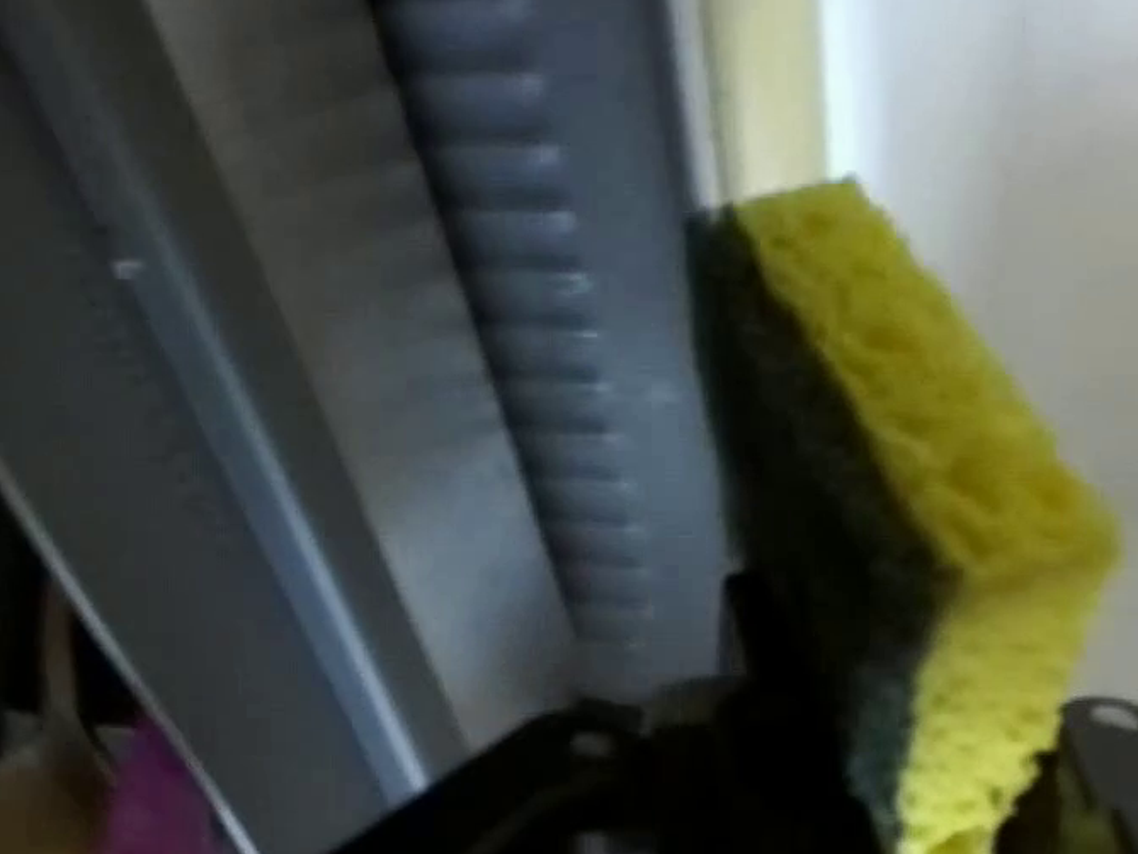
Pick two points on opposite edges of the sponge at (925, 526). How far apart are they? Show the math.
Actual span ≈ 6.1 cm
Edges: (776, 196), (1035, 768)
Apparent span = sqrt((1035 - 776)^2 + (768 - 196)^2) = 628 px
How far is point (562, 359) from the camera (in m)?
0.250
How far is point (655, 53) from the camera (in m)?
0.205
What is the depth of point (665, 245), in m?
0.226
